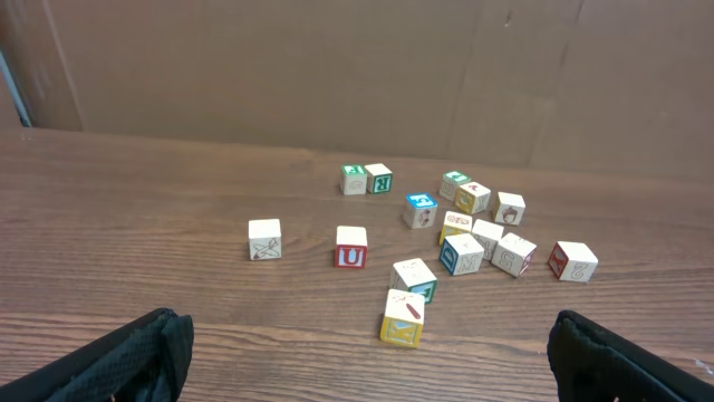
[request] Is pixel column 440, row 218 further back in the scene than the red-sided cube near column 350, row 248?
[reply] Yes
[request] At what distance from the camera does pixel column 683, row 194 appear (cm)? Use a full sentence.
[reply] From where the picture was taken, pixel column 683, row 194 is about 58.1 cm away.
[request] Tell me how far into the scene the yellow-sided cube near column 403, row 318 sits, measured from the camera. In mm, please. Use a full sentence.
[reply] Relative to the camera, the yellow-sided cube near column 403, row 318 sits at a depth of 271 mm.
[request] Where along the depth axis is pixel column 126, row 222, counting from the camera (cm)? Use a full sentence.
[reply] Pixel column 126, row 222 is at a depth of 39.3 cm.
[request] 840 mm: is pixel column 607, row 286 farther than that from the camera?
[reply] No
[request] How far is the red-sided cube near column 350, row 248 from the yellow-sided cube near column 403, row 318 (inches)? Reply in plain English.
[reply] Straight-line distance, the red-sided cube near column 350, row 248 to the yellow-sided cube near column 403, row 318: 3.8 in.
